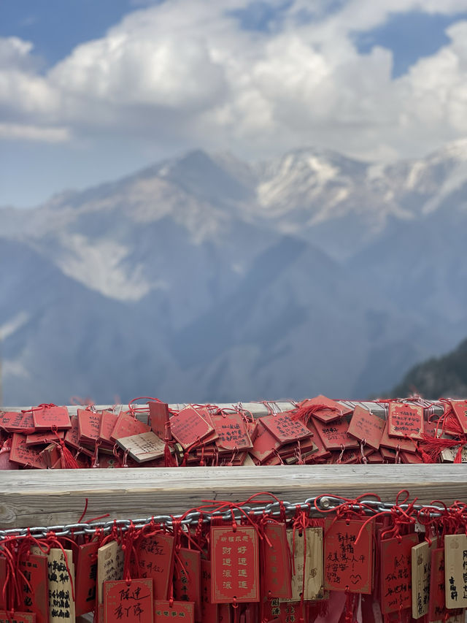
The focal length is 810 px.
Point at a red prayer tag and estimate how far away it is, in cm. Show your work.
Pixel: (396, 572)
Edge pixels: (392, 611), (400, 537)
Span in pixels = √((400 − 392)² + (611 − 537)²) = 74 px
Actual span ≈ 9.6 cm
Distance = focal length × actual span / span in pixels = 810 × 9.6 / 74 = 105.1 cm
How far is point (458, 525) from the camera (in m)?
1.06
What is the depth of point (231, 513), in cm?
101.9
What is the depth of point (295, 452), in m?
1.26
